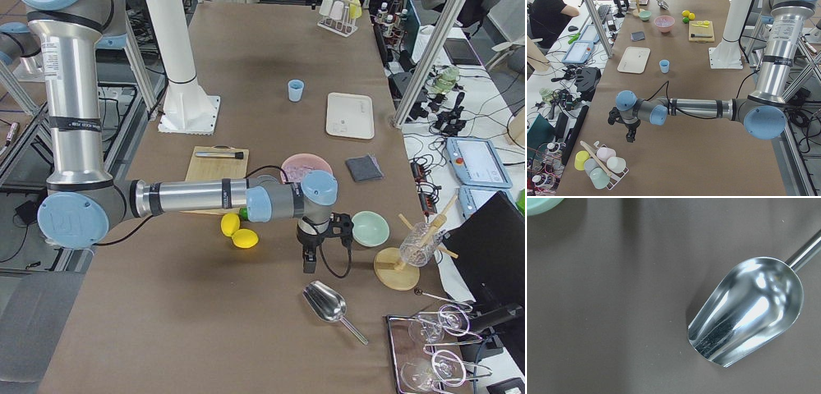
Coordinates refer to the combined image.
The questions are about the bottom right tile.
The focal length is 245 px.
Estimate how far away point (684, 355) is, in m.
0.319
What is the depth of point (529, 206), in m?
0.251
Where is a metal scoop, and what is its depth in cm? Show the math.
Location: (745, 313)
Edge pixels: (755, 257), (796, 318)
Size in pixels = sqrt((796 - 755)**2 + (318 - 257)**2) = 73 px
Physical size ~ 8.9 cm
Depth = focal length * physical size / size in pixels = 245 * 8.9 / 73 = 29.9 cm
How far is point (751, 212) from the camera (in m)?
0.331
